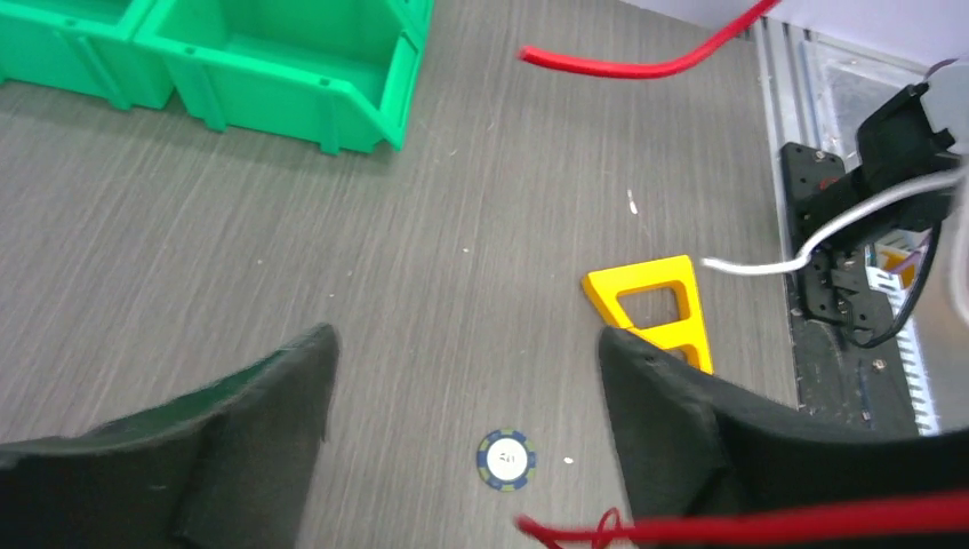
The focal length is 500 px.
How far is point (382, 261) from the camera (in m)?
0.377
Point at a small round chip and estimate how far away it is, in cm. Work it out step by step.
Position in the image: (506, 451)
Edges: (506, 429), (506, 491)
Apparent size = 491 - 429 = 62 px
Actual size ~ 3.9 cm
Depth = focal length * actual size / apparent size = 500 * 3.9 / 62 = 31.5 cm
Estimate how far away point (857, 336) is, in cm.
43.2
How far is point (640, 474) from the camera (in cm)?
11.4
